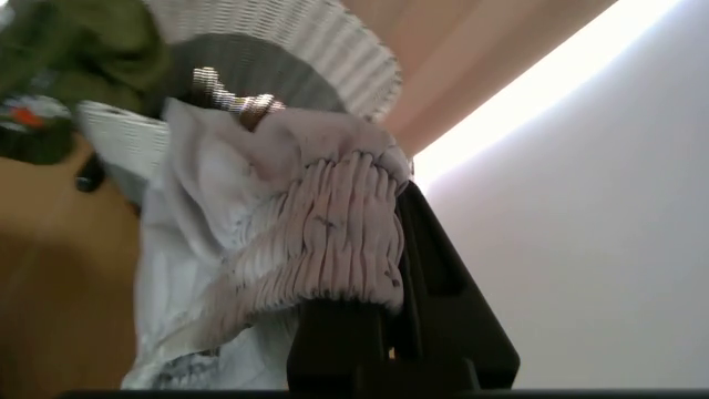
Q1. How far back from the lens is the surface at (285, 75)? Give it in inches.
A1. 30.0

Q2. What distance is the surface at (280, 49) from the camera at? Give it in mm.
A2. 711

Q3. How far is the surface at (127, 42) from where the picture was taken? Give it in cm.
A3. 39.5

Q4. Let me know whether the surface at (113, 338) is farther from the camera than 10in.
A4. yes

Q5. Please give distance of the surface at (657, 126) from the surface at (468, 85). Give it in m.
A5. 0.441

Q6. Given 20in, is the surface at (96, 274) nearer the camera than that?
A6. no

